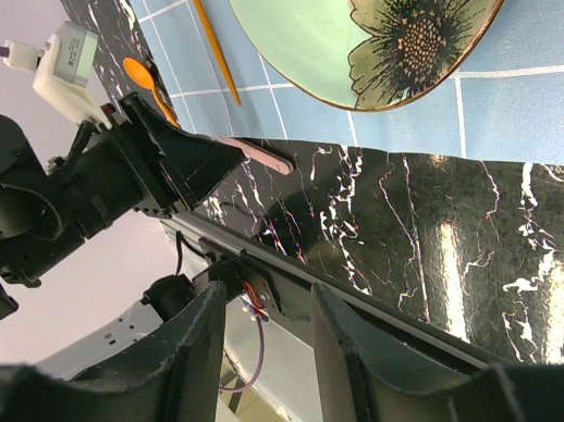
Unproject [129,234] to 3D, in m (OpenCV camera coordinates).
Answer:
(-0.312, 0.048, 0.860)

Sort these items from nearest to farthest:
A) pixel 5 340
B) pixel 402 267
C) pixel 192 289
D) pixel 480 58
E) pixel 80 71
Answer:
1. pixel 480 58
2. pixel 80 71
3. pixel 402 267
4. pixel 192 289
5. pixel 5 340

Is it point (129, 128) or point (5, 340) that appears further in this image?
point (5, 340)

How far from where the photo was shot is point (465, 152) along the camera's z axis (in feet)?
0.786

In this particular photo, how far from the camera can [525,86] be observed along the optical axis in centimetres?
19.8

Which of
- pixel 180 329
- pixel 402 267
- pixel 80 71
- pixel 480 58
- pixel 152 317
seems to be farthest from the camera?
pixel 152 317

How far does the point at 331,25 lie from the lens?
0.840 feet

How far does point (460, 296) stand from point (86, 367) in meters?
0.416

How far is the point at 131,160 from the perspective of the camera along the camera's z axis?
0.319m

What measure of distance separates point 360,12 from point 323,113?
3.47 inches

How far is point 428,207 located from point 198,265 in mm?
608

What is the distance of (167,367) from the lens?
0.074 meters

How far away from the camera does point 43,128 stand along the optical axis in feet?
2.343

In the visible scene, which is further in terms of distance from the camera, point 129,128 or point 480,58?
point 129,128

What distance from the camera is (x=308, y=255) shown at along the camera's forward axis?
0.456 metres

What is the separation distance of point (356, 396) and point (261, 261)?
0.503 meters

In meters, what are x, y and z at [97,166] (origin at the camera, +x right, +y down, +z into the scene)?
(-0.138, -0.033, 0.317)

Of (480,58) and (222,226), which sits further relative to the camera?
(222,226)

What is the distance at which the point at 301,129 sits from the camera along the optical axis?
1.140 ft

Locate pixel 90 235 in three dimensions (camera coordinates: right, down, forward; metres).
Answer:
(-0.144, 0.019, 0.317)

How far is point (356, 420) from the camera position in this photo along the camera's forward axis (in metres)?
0.071

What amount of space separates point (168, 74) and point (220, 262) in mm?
280

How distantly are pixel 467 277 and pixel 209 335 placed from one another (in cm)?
23.6
